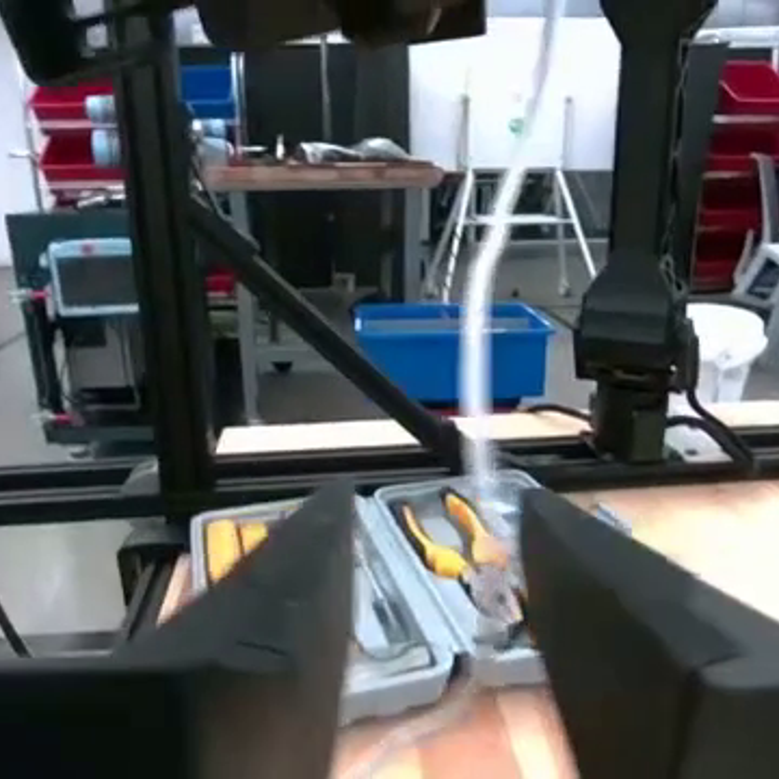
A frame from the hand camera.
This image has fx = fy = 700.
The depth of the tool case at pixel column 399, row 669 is 34 centimetres.
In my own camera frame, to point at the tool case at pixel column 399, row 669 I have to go down.
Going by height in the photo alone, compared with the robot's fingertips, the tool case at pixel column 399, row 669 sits lower.
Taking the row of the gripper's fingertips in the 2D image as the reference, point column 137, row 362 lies above it.
